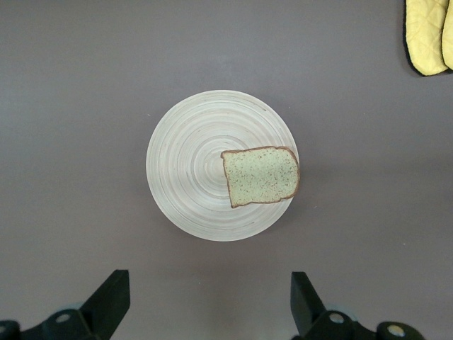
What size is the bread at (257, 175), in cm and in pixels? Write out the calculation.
True span ≈ 13.9 cm
Edges: (227, 179), (299, 170)
Apparent span = √((299 - 227)² + (179 - 170)²) = 73 px
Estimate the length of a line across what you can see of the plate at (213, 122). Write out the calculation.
True span ≈ 30.2 cm
Edges: (209, 239), (233, 90)
Apparent span = √((233 - 209)² + (239 - 90)²) = 151 px
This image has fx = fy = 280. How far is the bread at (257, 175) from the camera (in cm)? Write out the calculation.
Depth = focal length × true span / apparent span = 280 × 13.9 / 73 = 53.3 cm
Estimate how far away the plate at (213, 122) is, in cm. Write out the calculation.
Depth = focal length × true span / apparent span = 280 × 30.2 / 151 = 56.0 cm
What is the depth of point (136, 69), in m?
0.537
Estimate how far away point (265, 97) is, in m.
0.537
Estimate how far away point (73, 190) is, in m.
0.594
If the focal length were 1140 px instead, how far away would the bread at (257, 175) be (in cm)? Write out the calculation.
Depth = focal length × true span / apparent span = 1140 × 13.9 / 73 = 217.1 cm
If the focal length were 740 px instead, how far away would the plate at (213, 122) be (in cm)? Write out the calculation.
Depth = focal length × true span / apparent span = 740 × 30.2 / 151 = 148.0 cm
